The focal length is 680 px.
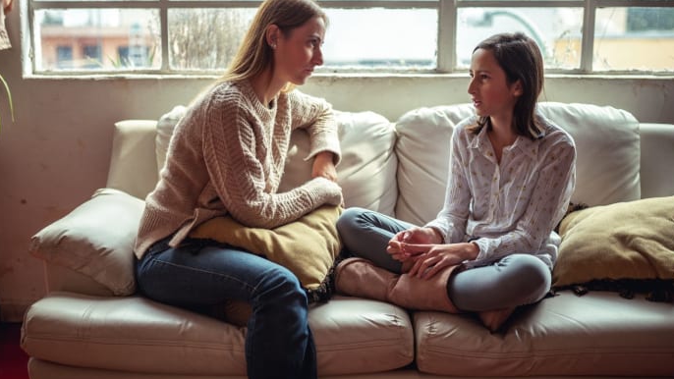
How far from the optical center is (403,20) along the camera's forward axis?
2.69 metres

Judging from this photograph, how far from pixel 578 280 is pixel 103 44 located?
2.00 meters

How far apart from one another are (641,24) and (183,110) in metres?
1.79

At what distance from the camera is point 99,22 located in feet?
8.94

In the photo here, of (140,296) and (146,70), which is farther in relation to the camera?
(146,70)

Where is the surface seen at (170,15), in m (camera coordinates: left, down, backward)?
(0.66, -0.69, -2.69)

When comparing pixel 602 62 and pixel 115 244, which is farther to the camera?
pixel 602 62

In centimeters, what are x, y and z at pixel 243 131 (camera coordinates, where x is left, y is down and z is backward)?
(26, -16, -185)

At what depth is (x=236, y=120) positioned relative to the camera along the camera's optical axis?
1833mm

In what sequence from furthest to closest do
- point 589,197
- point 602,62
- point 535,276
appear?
point 602,62 → point 589,197 → point 535,276

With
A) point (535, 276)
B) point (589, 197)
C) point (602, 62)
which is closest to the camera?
point (535, 276)

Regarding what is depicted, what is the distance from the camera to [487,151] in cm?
198

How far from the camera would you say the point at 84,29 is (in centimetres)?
273

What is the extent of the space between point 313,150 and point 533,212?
73 cm

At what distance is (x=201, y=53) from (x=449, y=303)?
1.50m

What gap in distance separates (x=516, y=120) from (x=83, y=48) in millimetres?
1777

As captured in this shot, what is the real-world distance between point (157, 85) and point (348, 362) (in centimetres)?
143

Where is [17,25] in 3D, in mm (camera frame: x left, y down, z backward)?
(1228, -632, -2599)

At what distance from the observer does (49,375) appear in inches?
70.1

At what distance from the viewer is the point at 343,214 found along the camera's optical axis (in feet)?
6.69

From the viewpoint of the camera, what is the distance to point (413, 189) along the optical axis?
7.63 ft

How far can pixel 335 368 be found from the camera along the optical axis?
1729 millimetres
